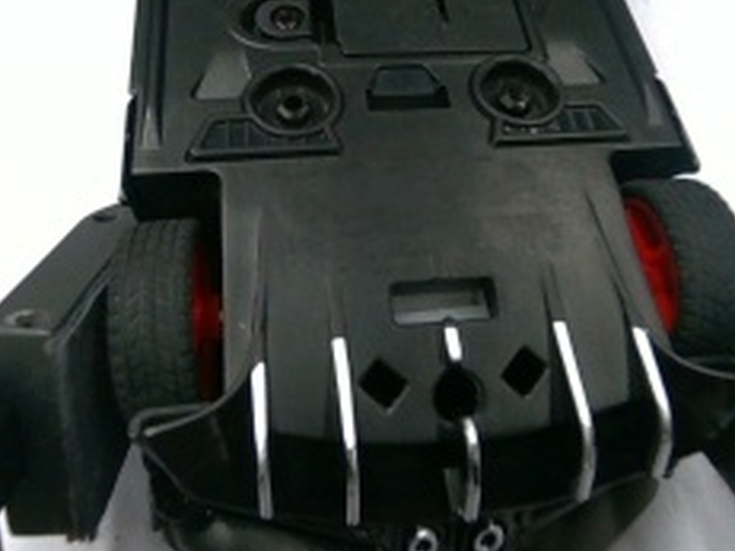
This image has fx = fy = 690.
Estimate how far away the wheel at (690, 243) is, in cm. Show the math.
Physical span: about 1.9 cm
Edge pixels: (670, 183), (727, 355)
Apparent span = sqrt((727 - 670)^2 + (355 - 183)^2) = 181 px
Depth = focal length * physical span / apparent span = 690 * 1.9 / 181 = 7.2 cm
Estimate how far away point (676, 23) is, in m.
0.135
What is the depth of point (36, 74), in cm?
12.9
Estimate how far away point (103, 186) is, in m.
0.117
